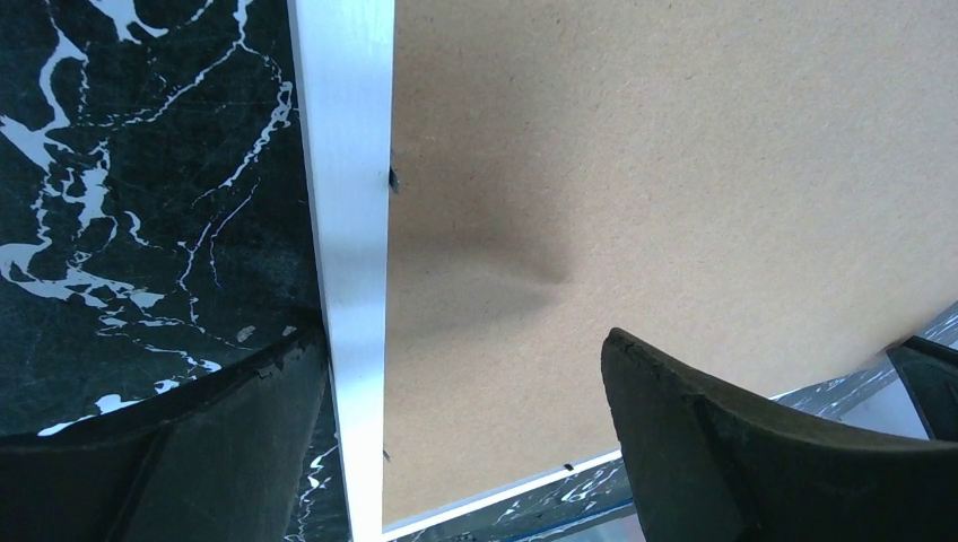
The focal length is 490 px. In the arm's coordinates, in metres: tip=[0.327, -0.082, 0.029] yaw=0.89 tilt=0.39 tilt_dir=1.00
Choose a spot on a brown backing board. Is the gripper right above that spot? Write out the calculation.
Brown backing board: pixel (677, 160)
Going straight down, the gripper lands at: (452, 313)
Gap right in the image ~ 0.070 m
Gap up in the image ~ 0.041 m
Image right, in the arm's axes = (cos(yaw), sin(yaw)) = (cos(0.89), sin(0.89)) = (0.629, 0.777)
Image up, in the arm's axes = (-sin(yaw), cos(yaw)) = (-0.777, 0.629)
Move = gap right * image right + gap up * image up = 0.070 * (0.629, 0.777) + 0.041 * (-0.777, 0.629) = (0.012, 0.080) m
New position = tip + move = (0.327, -0.082) + (0.012, 0.080) = (0.339, -0.002) m
Length of the move = sqrt(0.012**2 + 0.080**2) = 0.081 m
Lined up (within 0.02 m)? 0.081 >= 0.02, so no
